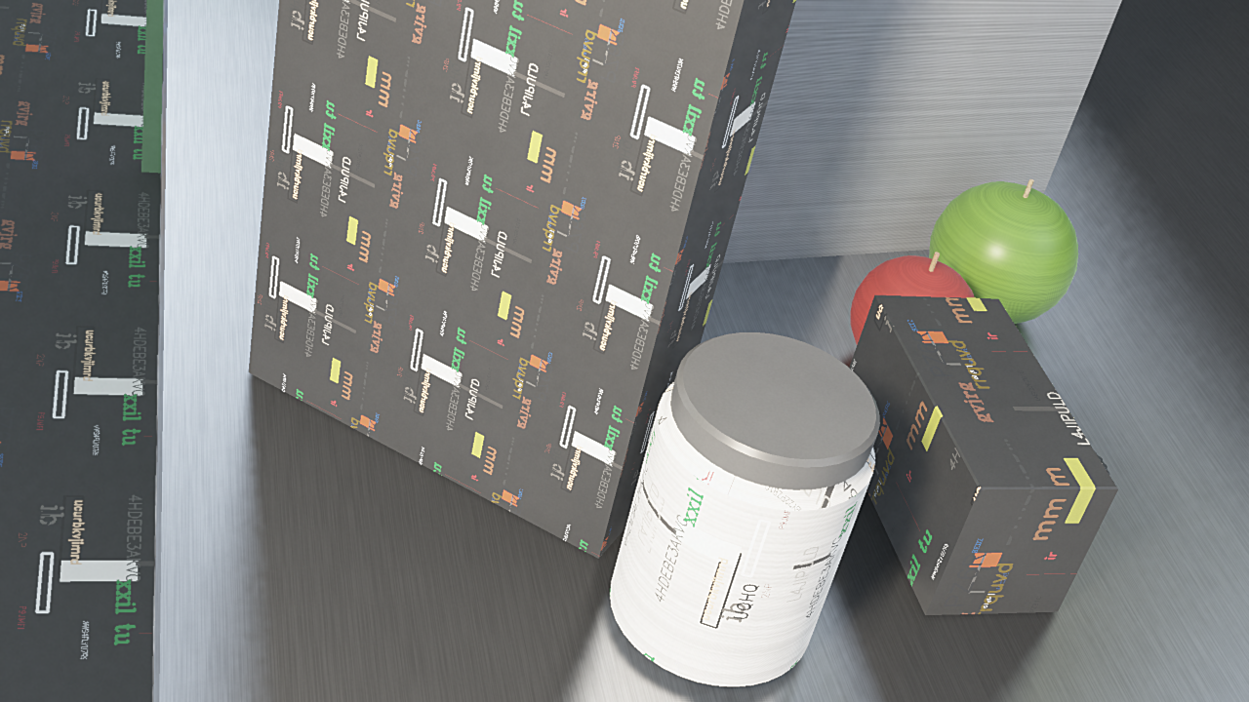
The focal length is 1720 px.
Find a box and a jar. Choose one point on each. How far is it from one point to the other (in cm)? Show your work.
Box: pixel (976, 458), depth ≈ 70.8 cm
Jar: pixel (744, 507), depth ≈ 62.0 cm
Gap across the image ≈ 10.3 cm
Depth gap = 70.8 − 62.0 = 8.8 cm
Distance = √(gap across the image² + depth gap²) = √(10.3² + 8.8²) = 13.5 cm
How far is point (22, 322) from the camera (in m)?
2.106
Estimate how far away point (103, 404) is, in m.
2.018
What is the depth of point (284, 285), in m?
0.739
